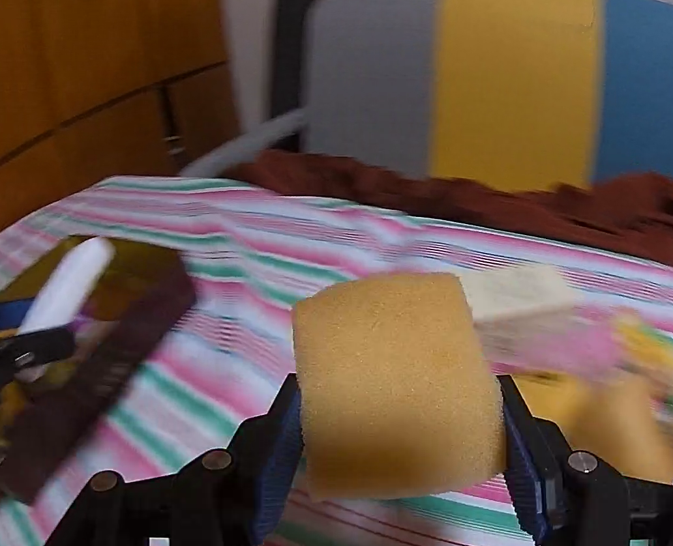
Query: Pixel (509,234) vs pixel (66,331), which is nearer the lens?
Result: pixel (66,331)
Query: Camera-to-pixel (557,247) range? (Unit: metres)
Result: 0.372 m
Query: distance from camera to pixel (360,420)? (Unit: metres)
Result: 0.098 m
